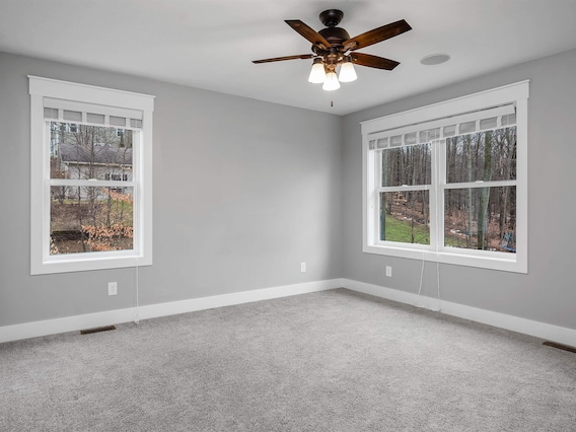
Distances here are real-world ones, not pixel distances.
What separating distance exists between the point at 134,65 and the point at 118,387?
2782mm

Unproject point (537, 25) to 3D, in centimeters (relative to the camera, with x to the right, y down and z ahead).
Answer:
(181, -138, 288)

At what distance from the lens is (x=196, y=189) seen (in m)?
4.29

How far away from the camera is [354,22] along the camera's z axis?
9.16 ft

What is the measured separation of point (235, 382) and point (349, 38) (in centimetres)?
256

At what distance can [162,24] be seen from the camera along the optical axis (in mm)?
2798

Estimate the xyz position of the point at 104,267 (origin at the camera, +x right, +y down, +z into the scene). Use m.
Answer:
(-1.79, 0.50, 3.73)

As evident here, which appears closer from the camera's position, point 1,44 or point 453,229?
point 1,44

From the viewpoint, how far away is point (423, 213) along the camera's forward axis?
469cm

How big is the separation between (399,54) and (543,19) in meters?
1.02

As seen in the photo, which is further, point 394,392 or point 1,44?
point 1,44

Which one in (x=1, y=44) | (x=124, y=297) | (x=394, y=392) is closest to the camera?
(x=394, y=392)

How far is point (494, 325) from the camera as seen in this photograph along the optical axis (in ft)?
12.6

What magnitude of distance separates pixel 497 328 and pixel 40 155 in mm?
4548

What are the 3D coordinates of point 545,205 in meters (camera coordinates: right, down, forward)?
(2.27, -0.09, 3.52)

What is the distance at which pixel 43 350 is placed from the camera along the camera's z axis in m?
3.06

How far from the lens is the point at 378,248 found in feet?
16.5

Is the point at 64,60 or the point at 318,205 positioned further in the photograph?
the point at 318,205

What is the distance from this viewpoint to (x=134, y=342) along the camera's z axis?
3.28 meters

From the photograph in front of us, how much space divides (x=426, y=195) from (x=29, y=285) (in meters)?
4.22

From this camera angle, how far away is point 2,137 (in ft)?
10.6

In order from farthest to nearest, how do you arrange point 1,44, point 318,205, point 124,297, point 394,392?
1. point 318,205
2. point 124,297
3. point 1,44
4. point 394,392

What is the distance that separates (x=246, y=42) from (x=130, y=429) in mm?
2782
